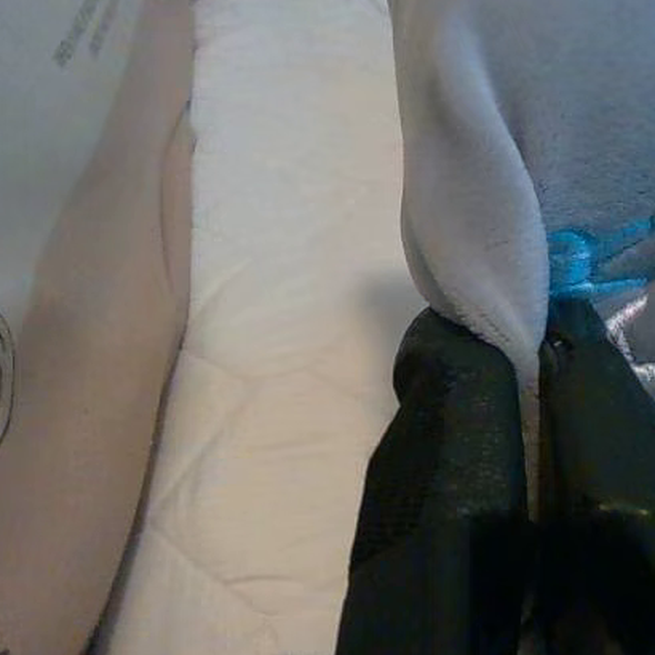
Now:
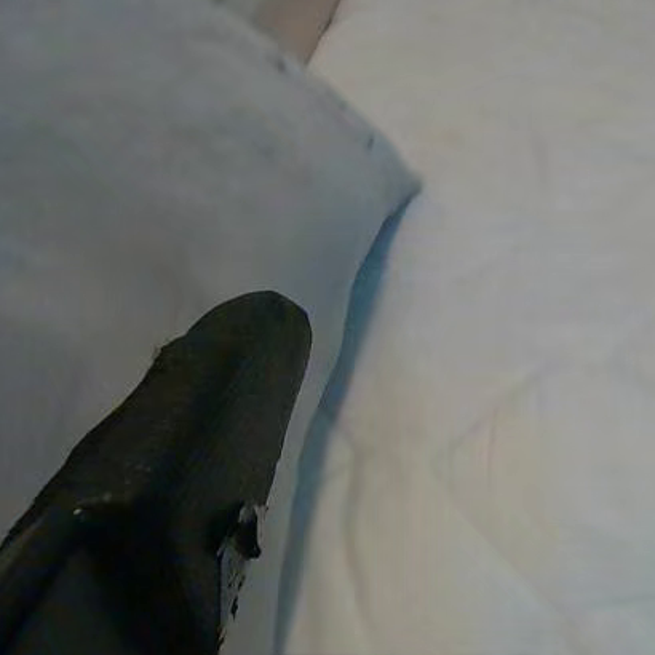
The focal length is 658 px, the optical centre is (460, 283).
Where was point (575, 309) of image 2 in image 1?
hidden
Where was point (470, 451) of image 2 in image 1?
hidden
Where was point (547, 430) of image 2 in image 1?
hidden
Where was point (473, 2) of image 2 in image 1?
[342, 19]
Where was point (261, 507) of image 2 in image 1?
on the gripper
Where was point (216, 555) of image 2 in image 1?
on the gripper
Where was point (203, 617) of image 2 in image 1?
on the gripper
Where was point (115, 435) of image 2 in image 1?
on the gripper
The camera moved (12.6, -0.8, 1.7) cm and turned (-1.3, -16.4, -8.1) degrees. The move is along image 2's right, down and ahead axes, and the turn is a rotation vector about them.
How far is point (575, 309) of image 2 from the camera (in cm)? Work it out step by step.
In image 1: hidden, so can't triangulate
Estimated depth: about 38.1 cm
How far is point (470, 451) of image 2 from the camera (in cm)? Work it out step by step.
In image 1: hidden, so can't triangulate
Estimated depth: about 31.2 cm
